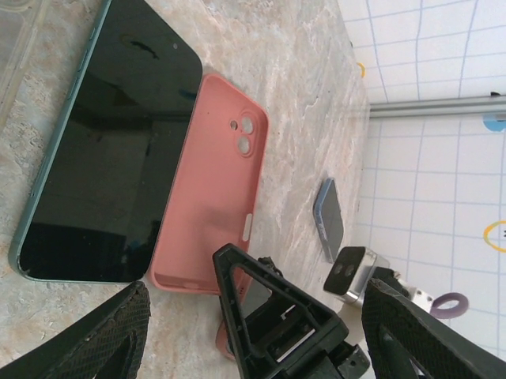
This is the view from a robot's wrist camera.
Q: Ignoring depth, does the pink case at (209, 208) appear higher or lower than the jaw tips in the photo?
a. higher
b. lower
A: a. higher
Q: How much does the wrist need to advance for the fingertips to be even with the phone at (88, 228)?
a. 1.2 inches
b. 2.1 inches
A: b. 2.1 inches
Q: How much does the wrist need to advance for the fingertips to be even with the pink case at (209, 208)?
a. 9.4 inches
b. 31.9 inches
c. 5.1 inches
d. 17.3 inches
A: c. 5.1 inches
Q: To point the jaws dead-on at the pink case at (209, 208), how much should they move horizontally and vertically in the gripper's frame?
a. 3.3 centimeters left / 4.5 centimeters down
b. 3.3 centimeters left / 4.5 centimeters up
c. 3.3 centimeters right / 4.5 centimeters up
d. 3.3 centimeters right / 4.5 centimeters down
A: a. 3.3 centimeters left / 4.5 centimeters down
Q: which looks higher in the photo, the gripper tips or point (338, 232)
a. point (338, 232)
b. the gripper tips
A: a. point (338, 232)
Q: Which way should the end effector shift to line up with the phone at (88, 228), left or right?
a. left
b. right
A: a. left
